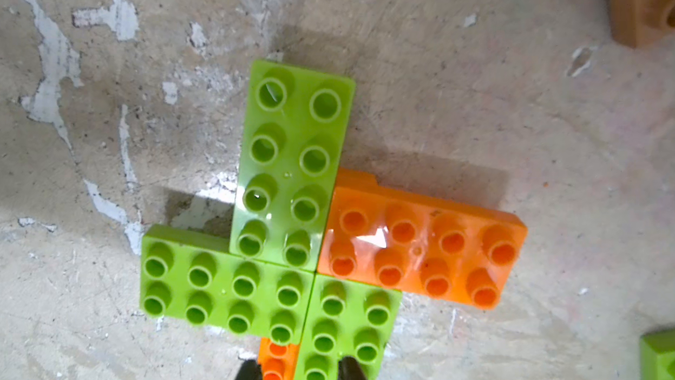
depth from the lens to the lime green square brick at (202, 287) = 13.1 centimeters
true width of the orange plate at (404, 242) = 3.2 centimeters
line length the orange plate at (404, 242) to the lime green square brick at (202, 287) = 7.2 centimeters
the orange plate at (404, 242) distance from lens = 11.9 centimeters
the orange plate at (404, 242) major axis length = 6.2 centimeters
